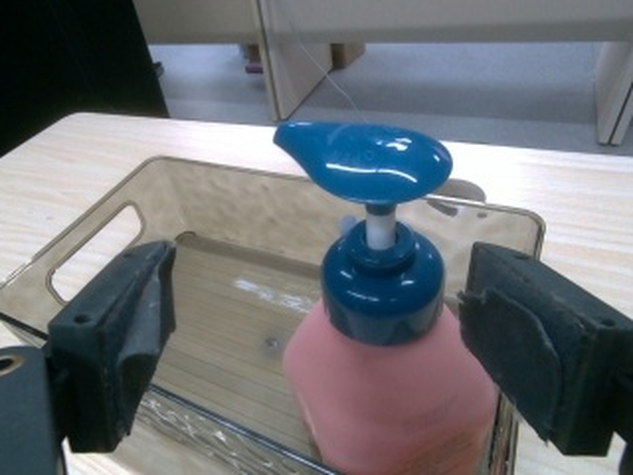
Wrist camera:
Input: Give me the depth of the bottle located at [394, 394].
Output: 5.3 inches
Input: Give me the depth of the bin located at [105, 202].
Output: 11.2 inches
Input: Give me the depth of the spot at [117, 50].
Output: 50.0 inches
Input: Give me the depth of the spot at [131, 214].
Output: 15.4 inches
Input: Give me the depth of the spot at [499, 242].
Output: 9.6 inches
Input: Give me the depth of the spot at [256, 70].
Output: 93.8 inches
